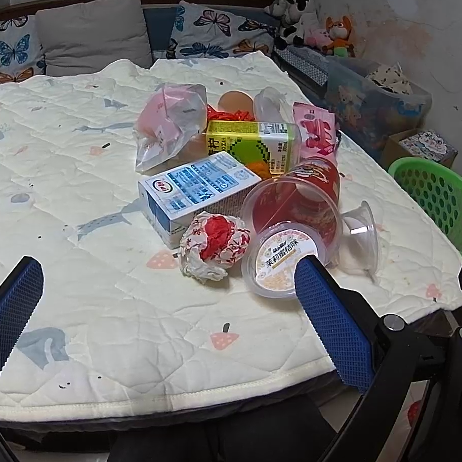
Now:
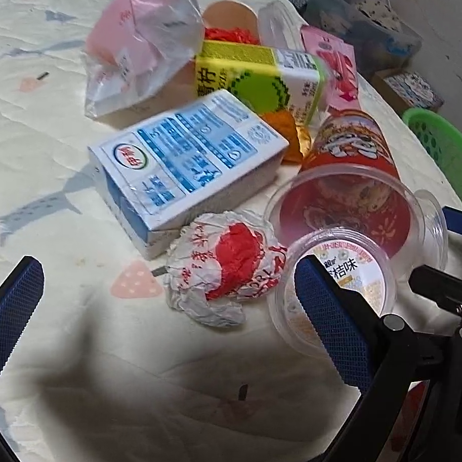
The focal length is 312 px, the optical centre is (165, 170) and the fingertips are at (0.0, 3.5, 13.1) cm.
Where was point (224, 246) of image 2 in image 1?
[209, 224]
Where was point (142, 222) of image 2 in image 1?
[166, 216]
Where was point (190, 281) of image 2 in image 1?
[190, 244]
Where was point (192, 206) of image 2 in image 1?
[195, 210]
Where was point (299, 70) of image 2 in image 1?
[274, 134]
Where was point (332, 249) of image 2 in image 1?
[284, 235]
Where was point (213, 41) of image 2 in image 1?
[219, 120]
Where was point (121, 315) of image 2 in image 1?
[151, 278]
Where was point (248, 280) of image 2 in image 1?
[224, 246]
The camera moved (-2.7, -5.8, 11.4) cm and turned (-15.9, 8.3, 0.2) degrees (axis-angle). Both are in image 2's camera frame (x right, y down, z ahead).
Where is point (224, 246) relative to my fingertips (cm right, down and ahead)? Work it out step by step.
In image 1: (209, 224)
Lens distortion: small
Corrected for the turn = (209, 224) rotated by (15.9, -8.3, -0.2) degrees = (163, 136)
Parallax in y = 136 - 246 = -110 px
Pixels from centre = 136 - 170 = -34 px
Depth = (focal length · move down - pixels from centre · move ahead) / parallax = (312 · (-5.8) - (-34) · 11.4) / (-110) = (-1809.6 - (-387.6)) / (-110) = -1422 / (-110) = 12.9 cm
Right of the camera = (x - centre x) · depth / focal length = (224 - 165) · 12.9 / 312 = 2.4 cm
Down from the camera = (y - centre y) · depth / focal length = (246 - 170) · 12.9 / 312 = 3.1 cm
From the fingertips = (right, down, depth) - fingertips = (2.4, 3.1, 12.9) - (0.0, 3.5, 13.1) = (2.4, -0.4, -0.2) cm
Would the fingertips close on that exact spot? maybe
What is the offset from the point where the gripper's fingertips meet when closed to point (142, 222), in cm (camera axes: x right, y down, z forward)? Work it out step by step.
In image 1: (166, 216)
Lens distortion: small
Corrected for the turn = (166, 216) rotated by (15.9, -8.3, -0.2) degrees = (120, 129)
Parallax in y = 129 - 222 = -93 px
Pixels from centre = 129 - 170 = -41 px
Depth = (focal length · move down - pixels from centre · move ahead) / parallax = (312 · (-5.8) - (-41) · 11.4) / (-93) = (-1809.6 - (-467.4)) / (-93) = -1342.2 / (-93) = 14.4 cm
Right of the camera = (x - centre x) · depth / focal length = (142 - 165) · 14.4 / 312 = -1.1 cm
Down from the camera = (y - centre y) · depth / focal length = (222 - 170) · 14.4 / 312 = 2.4 cm
From the fingertips = (right, down, depth) - fingertips = (-1.1, 2.4, 14.4) - (0.0, 3.5, 13.1) = (-1.1, -1.1, 1.3) cm
Would the fingertips close on that exact spot? no
